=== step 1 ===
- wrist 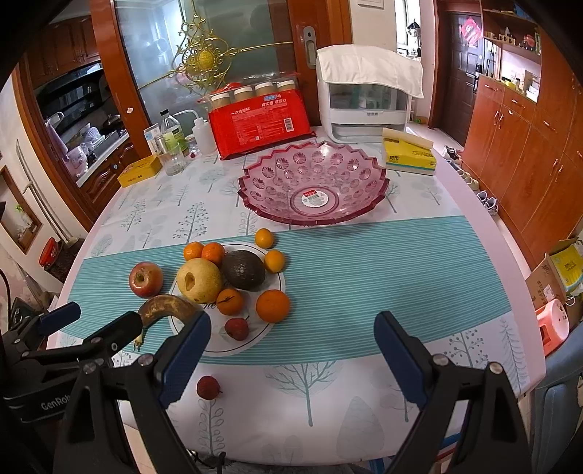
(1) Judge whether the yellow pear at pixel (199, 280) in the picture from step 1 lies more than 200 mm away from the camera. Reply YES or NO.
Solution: YES
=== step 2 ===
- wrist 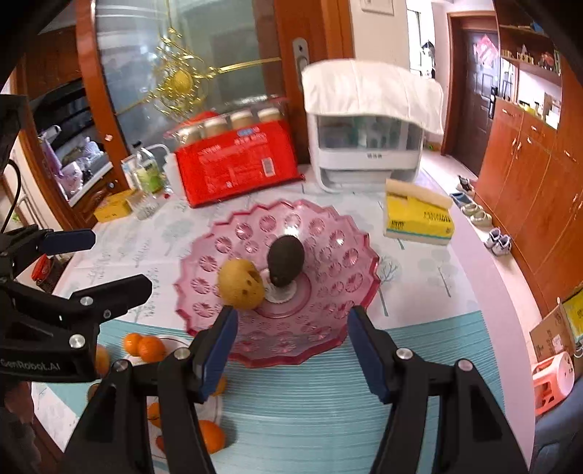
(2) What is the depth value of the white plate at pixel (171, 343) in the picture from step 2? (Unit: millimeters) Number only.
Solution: 286
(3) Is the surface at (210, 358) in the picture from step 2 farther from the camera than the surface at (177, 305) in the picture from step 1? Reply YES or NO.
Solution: NO
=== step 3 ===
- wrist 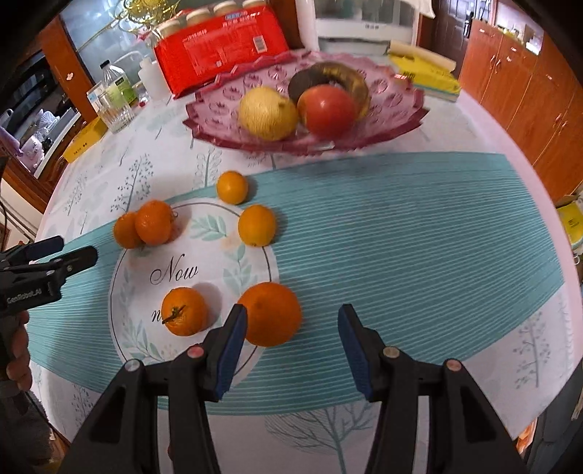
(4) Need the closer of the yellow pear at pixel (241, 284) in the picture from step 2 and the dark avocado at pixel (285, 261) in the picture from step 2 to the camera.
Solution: yellow pear
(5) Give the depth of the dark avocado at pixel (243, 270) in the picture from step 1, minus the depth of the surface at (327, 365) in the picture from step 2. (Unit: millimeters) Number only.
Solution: 56
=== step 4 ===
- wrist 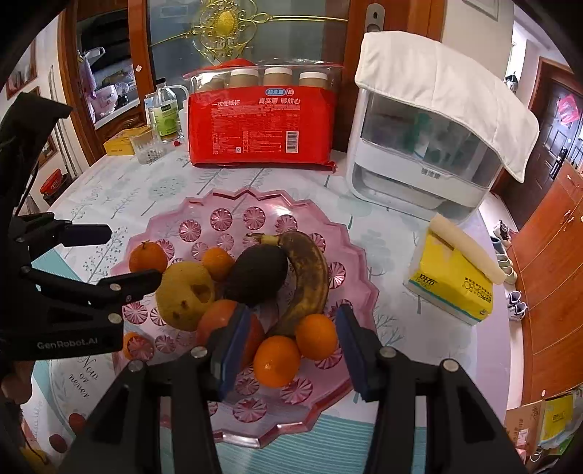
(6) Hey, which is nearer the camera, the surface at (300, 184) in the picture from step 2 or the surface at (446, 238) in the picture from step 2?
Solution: surface at (446, 238) in the picture from step 2
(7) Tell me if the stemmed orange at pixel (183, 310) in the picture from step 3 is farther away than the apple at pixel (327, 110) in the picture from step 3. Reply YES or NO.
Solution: NO
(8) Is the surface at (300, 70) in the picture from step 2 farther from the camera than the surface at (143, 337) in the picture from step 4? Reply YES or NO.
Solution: YES
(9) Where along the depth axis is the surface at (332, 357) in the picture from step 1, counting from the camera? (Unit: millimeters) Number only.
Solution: 259
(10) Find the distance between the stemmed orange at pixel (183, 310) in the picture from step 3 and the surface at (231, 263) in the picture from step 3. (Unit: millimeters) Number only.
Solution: 62
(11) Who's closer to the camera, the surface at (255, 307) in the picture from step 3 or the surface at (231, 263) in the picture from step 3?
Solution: surface at (255, 307) in the picture from step 3
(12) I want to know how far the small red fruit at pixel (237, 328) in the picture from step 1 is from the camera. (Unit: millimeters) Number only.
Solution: 270
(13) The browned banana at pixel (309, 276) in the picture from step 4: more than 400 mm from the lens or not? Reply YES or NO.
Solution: NO
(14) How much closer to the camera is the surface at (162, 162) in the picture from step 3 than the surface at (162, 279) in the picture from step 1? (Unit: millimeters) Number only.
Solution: 71
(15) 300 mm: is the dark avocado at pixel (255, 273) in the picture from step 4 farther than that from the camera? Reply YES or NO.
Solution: NO
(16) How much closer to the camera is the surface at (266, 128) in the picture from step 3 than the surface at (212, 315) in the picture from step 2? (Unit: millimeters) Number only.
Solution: 70
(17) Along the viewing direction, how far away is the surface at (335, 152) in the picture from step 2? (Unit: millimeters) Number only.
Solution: 411
